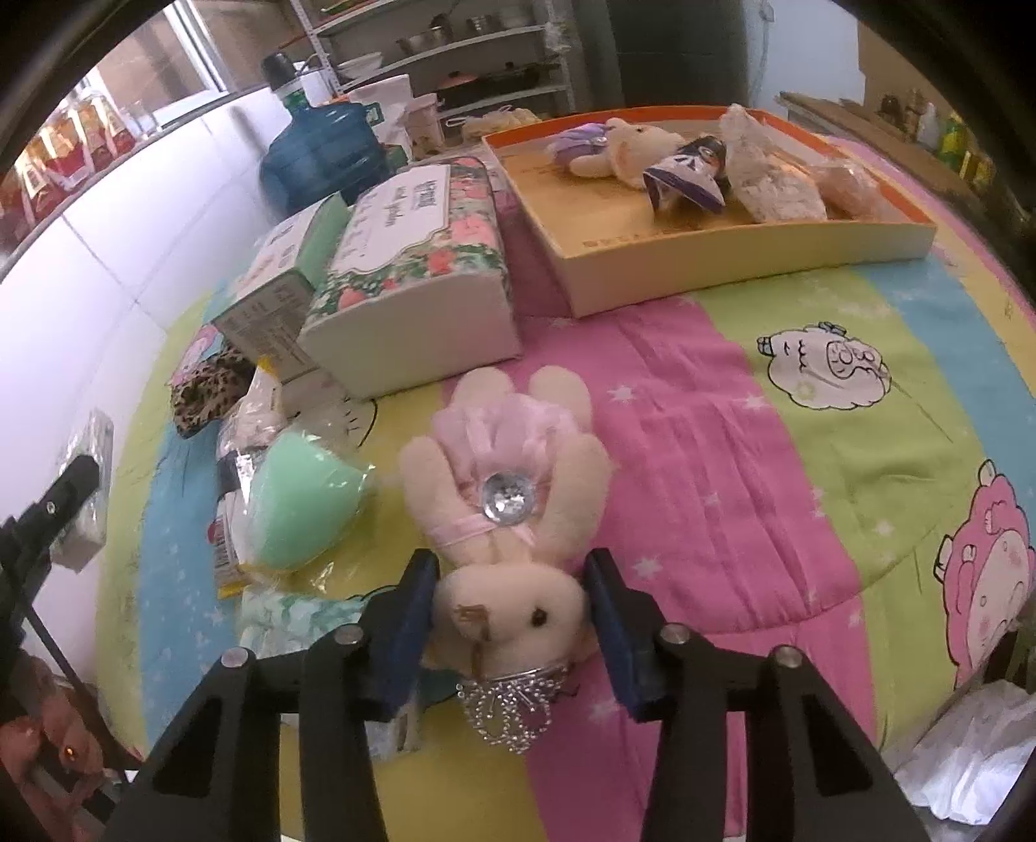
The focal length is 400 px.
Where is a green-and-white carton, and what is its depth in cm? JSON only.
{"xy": [285, 285], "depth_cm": 15.4}
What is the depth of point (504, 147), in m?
0.27
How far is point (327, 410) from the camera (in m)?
0.19
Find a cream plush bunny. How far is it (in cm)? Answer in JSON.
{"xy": [512, 519], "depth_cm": 11.2}
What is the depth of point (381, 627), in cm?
8.0
